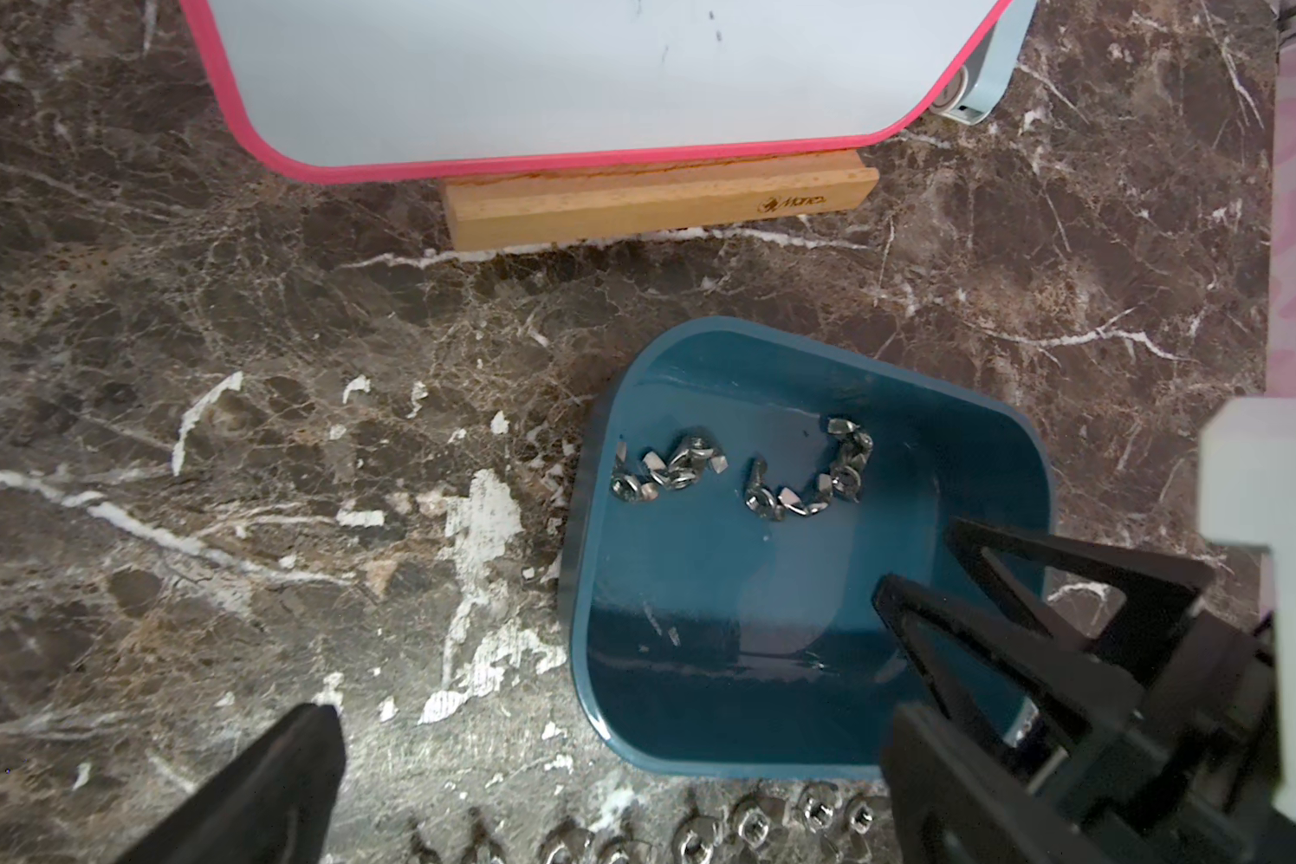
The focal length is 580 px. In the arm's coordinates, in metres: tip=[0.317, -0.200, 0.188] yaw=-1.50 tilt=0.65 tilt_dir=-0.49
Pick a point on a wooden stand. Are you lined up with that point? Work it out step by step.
Wooden stand: pixel (626, 199)
Spot straight below the gripper: (463, 557)
Gap right in the image ≈ 0.050 m
Gap up in the image ≈ 0.132 m
Image right, in the arm's axes = (cos(yaw), sin(yaw)) = (cos(-1.50), sin(-1.50)) = (0.071, -0.997)
Image up, in the arm's axes = (-sin(yaw), cos(yaw)) = (0.997, 0.071)
Move = gap right × image right + gap up × image up = 0.050 × (0.071, -0.997) + 0.132 × (0.997, 0.071) = (0.135, -0.040) m
New position = tip + move = (0.317, -0.200) + (0.135, -0.040) = (0.452, -0.240) m
Length of the move = √(0.135² + (-0.040)²) = 0.141 m
Lined up (within 0.02 m)? 0.141 ≥ 0.02, so no
